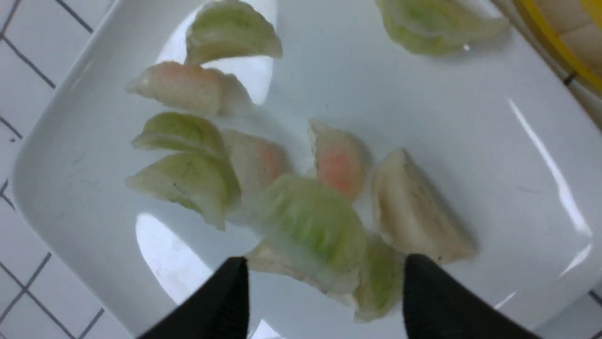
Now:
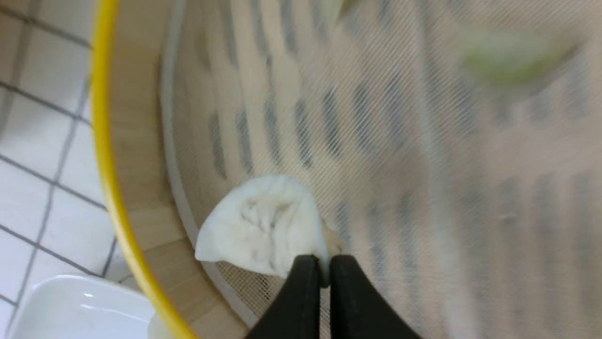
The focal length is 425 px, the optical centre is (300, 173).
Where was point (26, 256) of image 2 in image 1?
out of view
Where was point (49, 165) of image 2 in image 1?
out of view
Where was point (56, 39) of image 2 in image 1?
out of view
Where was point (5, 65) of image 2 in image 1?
out of view
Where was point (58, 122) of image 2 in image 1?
out of view
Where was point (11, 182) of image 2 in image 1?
out of view
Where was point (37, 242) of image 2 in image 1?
out of view
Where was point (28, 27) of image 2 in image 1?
out of view
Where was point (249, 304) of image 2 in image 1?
out of view
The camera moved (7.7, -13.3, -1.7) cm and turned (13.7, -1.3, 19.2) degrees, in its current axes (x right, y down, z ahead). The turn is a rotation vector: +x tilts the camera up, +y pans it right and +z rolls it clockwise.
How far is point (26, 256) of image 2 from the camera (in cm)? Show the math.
Match in image 1: out of view, so can't triangulate
Estimated depth ≈ 23.4 cm
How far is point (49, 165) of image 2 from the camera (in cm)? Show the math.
Match in image 1: out of view, so can't triangulate
Estimated depth ≈ 22.7 cm
